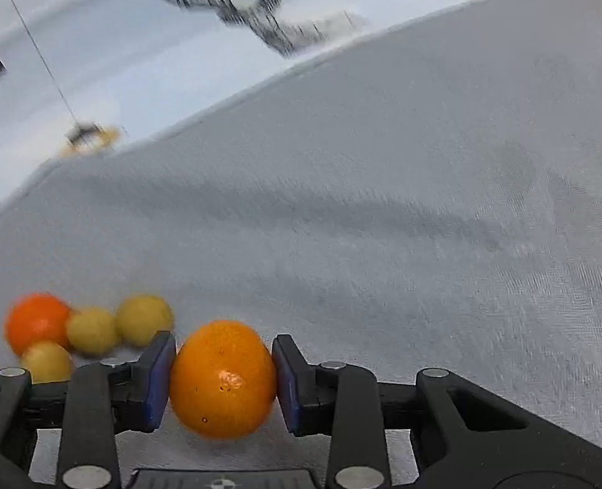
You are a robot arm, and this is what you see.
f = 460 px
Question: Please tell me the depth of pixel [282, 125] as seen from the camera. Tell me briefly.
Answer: It's roughly 12.6 in from the lens.

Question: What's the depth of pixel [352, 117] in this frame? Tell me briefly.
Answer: About 12.2 in from the camera.

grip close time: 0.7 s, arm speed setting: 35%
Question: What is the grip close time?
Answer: 0.7 s

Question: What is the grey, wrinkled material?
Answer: A cloth

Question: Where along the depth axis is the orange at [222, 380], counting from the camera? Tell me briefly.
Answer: Estimated at 4.5 in.

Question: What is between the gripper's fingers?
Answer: An orange, round fruit

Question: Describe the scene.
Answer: A black gripper is over a grey, slightly wrinkled cloth, with a round fruit between its fingers. A few other round, fruit-like items sit together at the left. Beyond the cloth is a pale surface with some blurry items on it.

